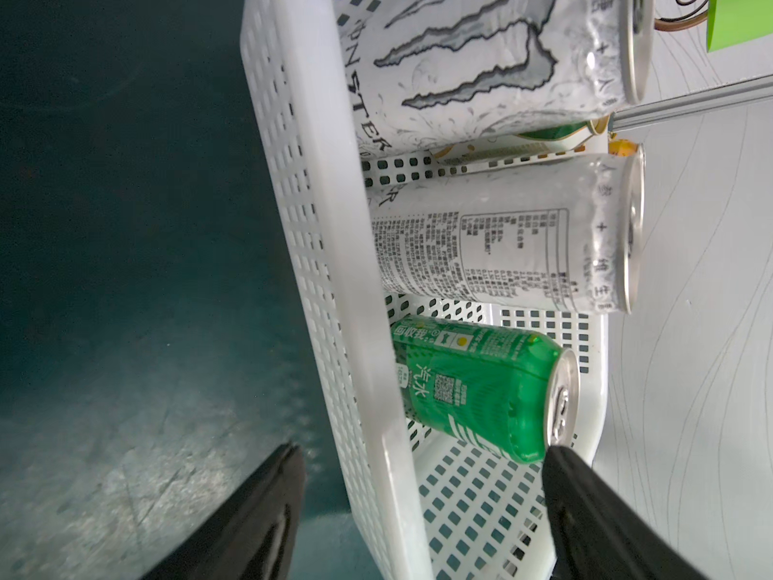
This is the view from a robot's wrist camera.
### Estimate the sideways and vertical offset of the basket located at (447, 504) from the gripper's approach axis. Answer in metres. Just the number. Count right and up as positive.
[+0.015, -0.146]

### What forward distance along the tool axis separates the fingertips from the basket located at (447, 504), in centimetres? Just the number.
7.4

